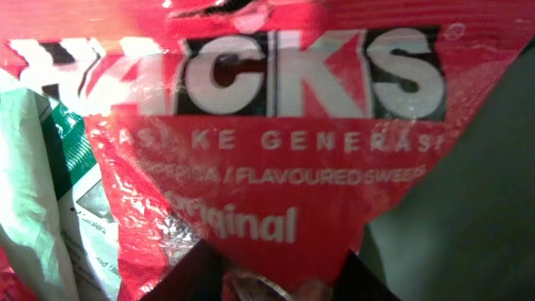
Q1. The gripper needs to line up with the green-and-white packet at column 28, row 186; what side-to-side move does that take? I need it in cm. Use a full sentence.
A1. Measured left/right from the fingertips, the green-and-white packet at column 28, row 186 sits 7.0 centimeters to the left.

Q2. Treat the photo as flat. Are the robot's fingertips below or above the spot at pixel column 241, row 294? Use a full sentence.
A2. The robot's fingertips appear above the spot at pixel column 241, row 294 in the photo.

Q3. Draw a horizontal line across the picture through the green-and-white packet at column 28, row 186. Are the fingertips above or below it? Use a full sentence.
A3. The fingertips appear below the green-and-white packet at column 28, row 186 in the picture.

